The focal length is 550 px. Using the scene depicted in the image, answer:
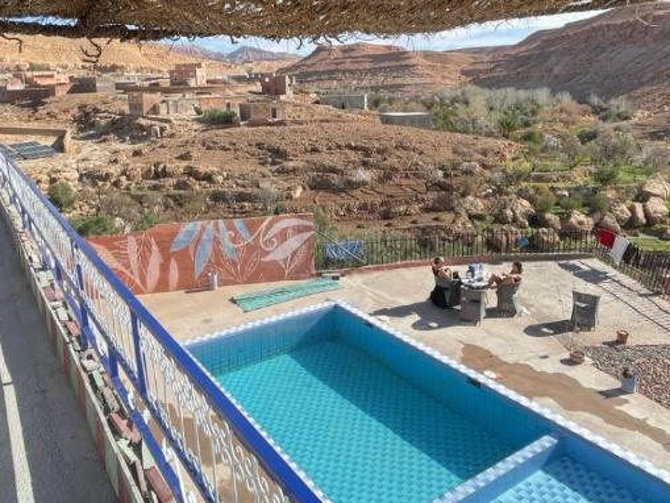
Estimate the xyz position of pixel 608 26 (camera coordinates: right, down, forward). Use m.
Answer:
(26.90, -22.71, 55.65)

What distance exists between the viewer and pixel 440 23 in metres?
2.53

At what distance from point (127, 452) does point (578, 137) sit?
31812mm

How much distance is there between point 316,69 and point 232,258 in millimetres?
60606

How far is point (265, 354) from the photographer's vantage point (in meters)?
9.87

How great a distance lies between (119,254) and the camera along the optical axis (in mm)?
10857

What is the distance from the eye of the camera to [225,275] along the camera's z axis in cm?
1225

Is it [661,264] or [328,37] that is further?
[661,264]

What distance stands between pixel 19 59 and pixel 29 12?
61292 millimetres

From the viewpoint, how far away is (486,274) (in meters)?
12.8

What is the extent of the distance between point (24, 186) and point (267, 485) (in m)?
4.03

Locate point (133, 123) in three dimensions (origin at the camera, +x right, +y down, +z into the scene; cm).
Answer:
(-977, -621, 2508)

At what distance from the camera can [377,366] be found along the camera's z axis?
9648 millimetres

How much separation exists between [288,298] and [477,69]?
61050mm

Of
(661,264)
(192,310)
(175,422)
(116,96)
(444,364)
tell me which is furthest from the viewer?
(116,96)

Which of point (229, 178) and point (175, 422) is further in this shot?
point (229, 178)

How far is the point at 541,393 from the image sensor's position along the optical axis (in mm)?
8557

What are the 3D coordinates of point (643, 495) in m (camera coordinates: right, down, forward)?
(3.12, 2.43, 6.62)

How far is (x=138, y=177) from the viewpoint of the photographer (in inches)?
750

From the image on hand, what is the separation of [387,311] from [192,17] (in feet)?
30.3

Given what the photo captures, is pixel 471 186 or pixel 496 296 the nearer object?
pixel 496 296

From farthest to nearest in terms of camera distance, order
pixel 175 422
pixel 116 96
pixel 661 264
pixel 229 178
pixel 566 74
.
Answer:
pixel 566 74
pixel 116 96
pixel 229 178
pixel 661 264
pixel 175 422

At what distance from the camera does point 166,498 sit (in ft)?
7.88
